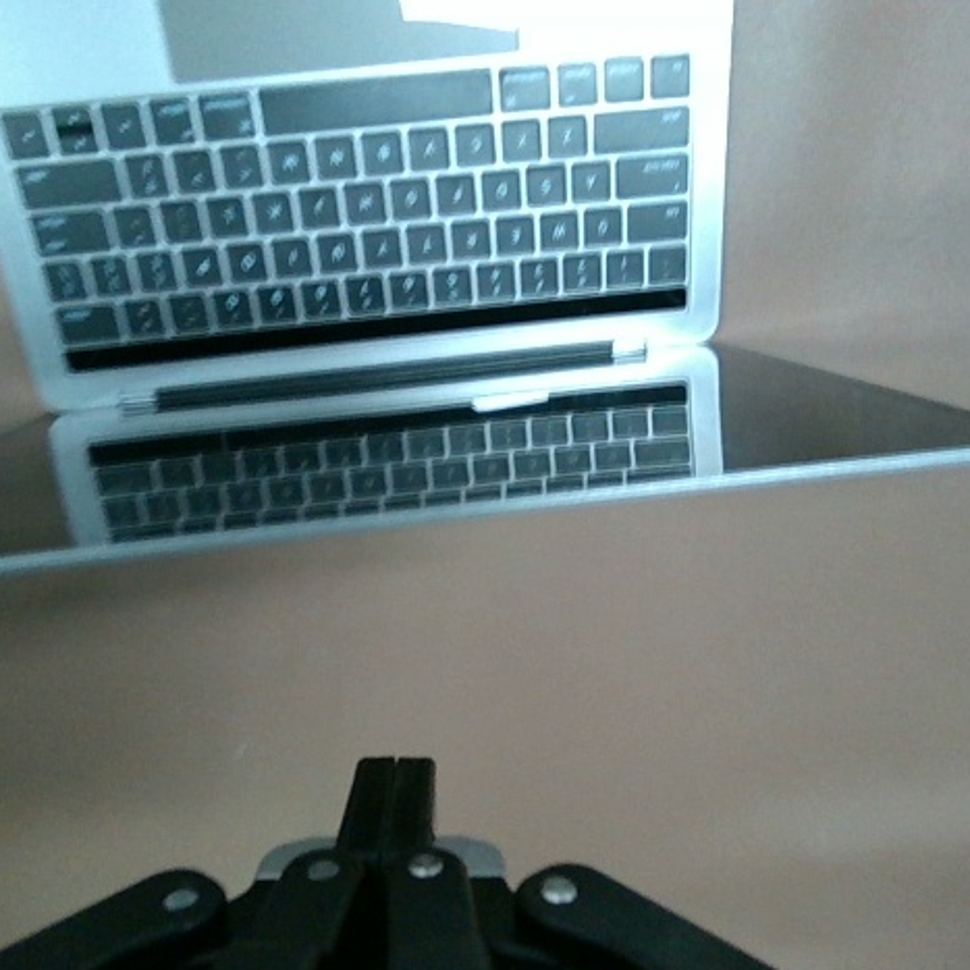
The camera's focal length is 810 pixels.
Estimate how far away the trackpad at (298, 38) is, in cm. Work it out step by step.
Physical span ≈ 13.2 cm
Edges: (167, 38), (516, 38)
Span in the image = 516 − 167 = 349 px
Distance = focal length × physical span / span in the image = 810 × 13.2 / 349 = 30.6 cm
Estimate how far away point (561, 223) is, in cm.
33.9
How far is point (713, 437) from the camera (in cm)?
24.4
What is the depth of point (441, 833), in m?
0.474
